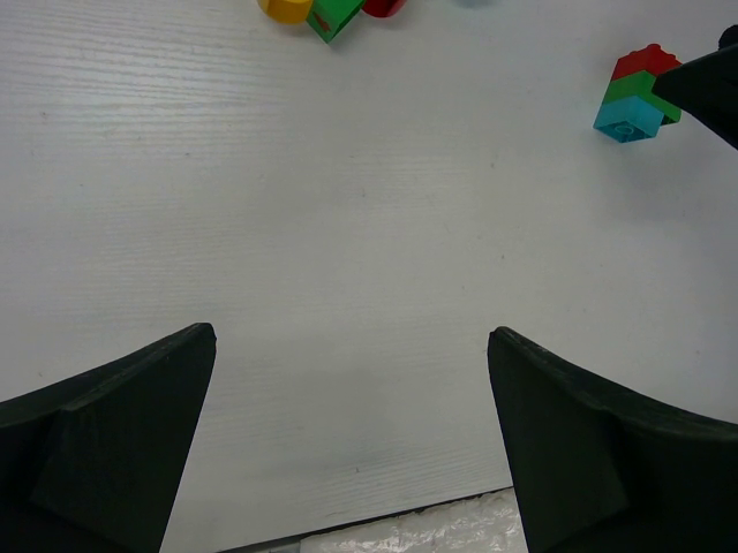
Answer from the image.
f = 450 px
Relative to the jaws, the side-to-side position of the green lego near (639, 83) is 201 mm right.
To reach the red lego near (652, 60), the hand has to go right.
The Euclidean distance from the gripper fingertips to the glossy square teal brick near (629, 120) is 293 mm.
